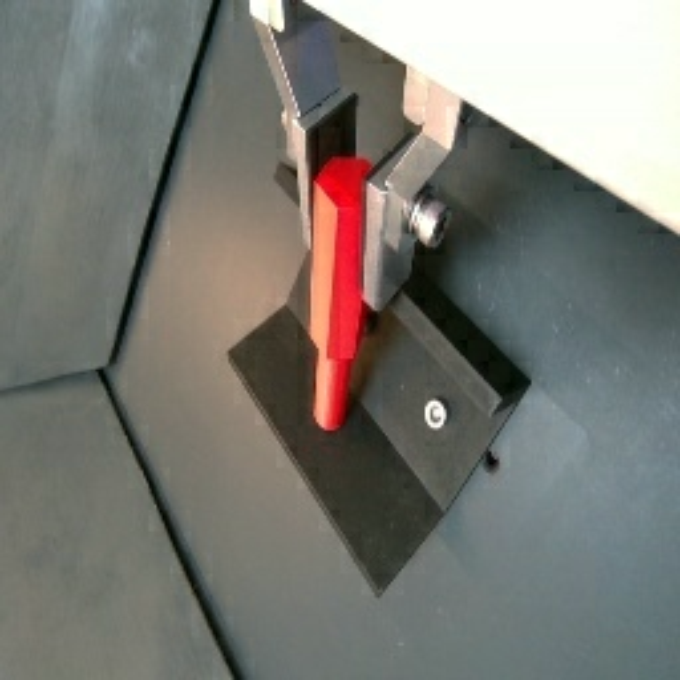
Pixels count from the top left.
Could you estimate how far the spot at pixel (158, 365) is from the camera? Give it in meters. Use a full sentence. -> Along the camera's viewing axis, the spot at pixel (158, 365) is 0.331 m out.
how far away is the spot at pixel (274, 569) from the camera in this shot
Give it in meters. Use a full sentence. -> The spot at pixel (274, 569) lies at roughly 0.258 m from the camera.
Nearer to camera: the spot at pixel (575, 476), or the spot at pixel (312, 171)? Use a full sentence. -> From the camera's viewpoint, the closer of the spot at pixel (575, 476) and the spot at pixel (312, 171) is the spot at pixel (312, 171).
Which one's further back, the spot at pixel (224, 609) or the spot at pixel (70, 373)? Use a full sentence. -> Of the spot at pixel (224, 609) and the spot at pixel (70, 373), the one sitting further away is the spot at pixel (70, 373).
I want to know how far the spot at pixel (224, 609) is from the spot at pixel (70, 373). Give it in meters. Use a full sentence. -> Measured point to point, the spot at pixel (224, 609) and the spot at pixel (70, 373) are 0.216 m apart.
